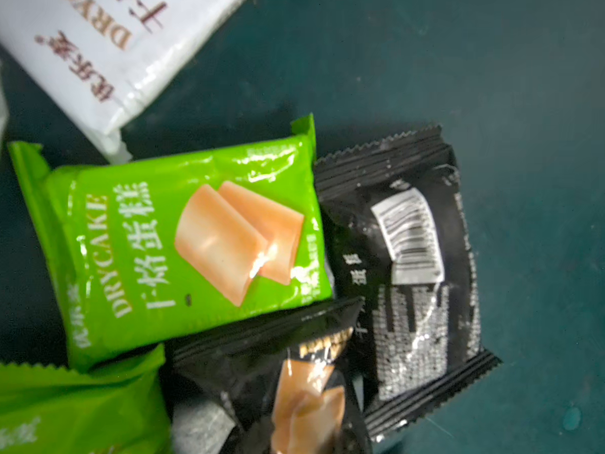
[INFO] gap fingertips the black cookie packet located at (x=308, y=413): 1.7 cm.
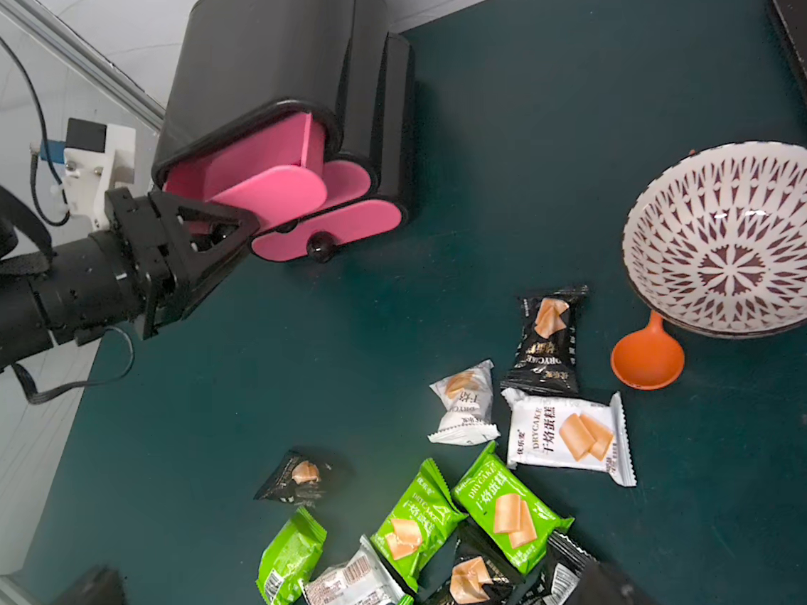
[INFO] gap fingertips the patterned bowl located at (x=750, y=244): 35.5 cm.
